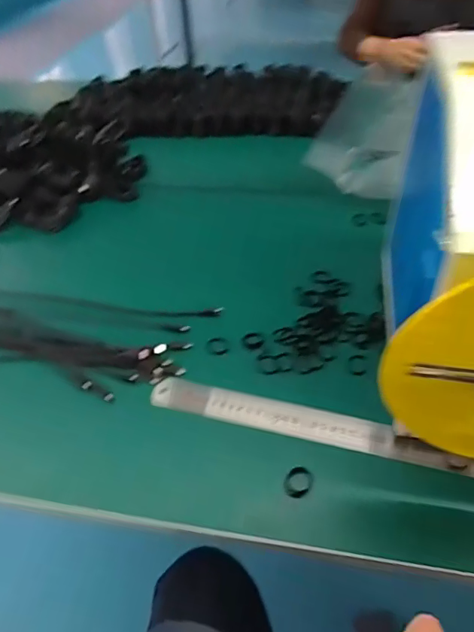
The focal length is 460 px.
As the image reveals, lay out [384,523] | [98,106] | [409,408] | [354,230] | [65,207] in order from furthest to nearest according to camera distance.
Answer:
[98,106] → [65,207] → [354,230] → [384,523] → [409,408]

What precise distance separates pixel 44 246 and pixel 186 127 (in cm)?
45.4

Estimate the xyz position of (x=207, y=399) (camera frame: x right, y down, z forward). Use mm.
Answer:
(-33, 94, 514)

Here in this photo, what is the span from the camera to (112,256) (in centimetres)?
76.5

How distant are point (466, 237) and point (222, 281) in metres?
0.47

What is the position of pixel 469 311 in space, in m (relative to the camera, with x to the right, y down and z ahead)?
(0.139, -0.003, 0.274)

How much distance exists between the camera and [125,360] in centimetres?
53.8

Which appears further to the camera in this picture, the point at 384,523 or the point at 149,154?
the point at 149,154

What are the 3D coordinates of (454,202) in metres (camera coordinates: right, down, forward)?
(0.150, -0.078, 0.318)

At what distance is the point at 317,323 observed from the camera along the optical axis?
57.8 centimetres

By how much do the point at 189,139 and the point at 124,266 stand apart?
1.424 ft

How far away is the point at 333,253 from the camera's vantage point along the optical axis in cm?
71.8

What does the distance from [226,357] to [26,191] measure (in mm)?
534

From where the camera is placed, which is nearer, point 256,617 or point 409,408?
point 409,408

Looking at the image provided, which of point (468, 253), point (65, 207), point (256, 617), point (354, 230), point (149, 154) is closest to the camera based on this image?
point (468, 253)

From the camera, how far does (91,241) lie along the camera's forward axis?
2.574 feet

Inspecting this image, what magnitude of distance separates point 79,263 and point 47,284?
62 millimetres

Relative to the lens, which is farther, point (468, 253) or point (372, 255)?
point (372, 255)

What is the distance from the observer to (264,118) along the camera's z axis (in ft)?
3.35

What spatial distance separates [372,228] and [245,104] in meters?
0.48

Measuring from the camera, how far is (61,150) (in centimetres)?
91.5

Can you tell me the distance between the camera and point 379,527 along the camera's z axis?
0.64 metres

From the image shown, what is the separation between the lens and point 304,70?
122.4 centimetres
